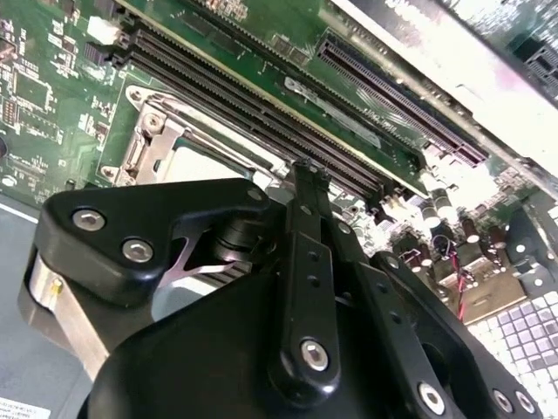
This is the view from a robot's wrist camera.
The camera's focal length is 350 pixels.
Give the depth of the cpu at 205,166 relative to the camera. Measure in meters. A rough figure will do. 0.17
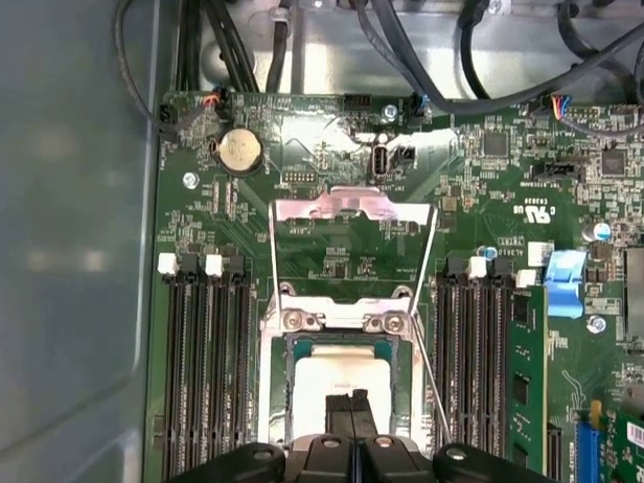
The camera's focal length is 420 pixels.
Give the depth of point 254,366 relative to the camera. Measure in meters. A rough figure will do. 0.19
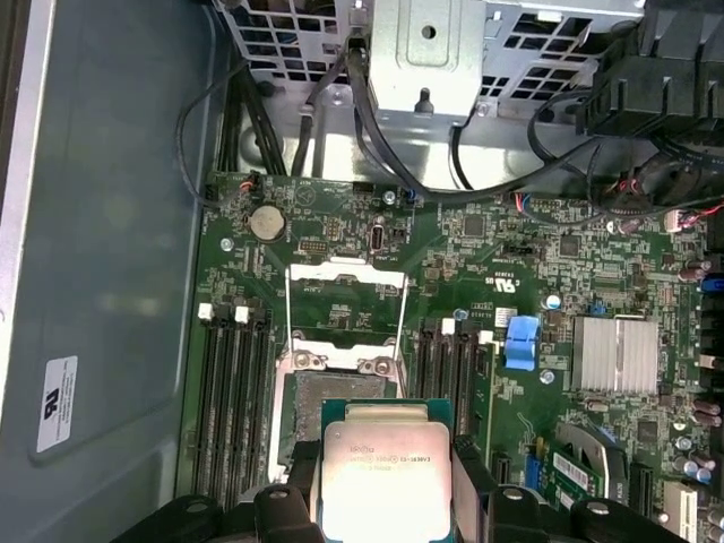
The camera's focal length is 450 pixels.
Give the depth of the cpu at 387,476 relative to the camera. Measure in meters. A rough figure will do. 0.15
